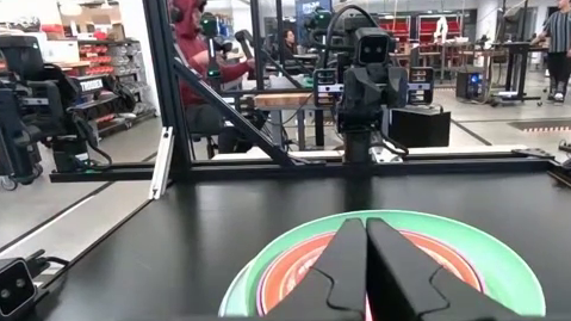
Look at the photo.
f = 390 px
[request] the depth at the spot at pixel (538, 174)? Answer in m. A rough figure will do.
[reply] Around 0.66 metres
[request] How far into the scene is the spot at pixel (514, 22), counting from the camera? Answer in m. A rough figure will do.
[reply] Around 4.80 metres
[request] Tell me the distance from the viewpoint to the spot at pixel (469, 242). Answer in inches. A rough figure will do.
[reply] Around 15 inches
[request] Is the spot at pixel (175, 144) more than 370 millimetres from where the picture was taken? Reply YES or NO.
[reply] YES
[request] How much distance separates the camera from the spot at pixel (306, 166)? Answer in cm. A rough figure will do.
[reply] Around 77 centimetres
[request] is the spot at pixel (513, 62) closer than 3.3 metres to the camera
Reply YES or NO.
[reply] NO
